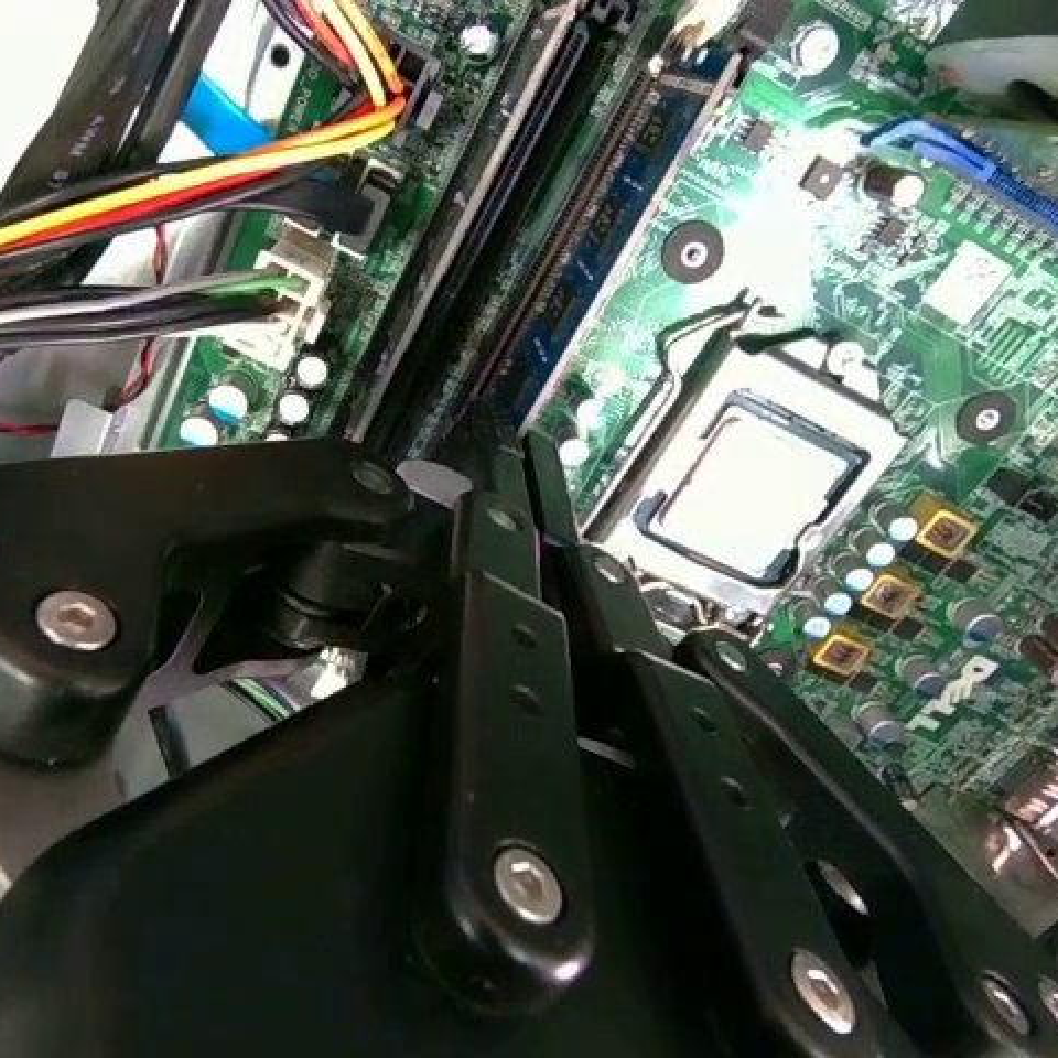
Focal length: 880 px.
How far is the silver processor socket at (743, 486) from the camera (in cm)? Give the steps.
True size ≈ 6.0 cm
Edges: (681, 588), (830, 348)
Size in pixels = √((830 - 681)² + (588 - 348)²) = 282 px
Depth = focal length × true size / size in pixels = 880 × 6.0 / 282 = 18.7 cm
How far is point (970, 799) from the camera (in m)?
0.236
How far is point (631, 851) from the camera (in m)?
0.084
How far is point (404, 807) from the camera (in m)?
0.076
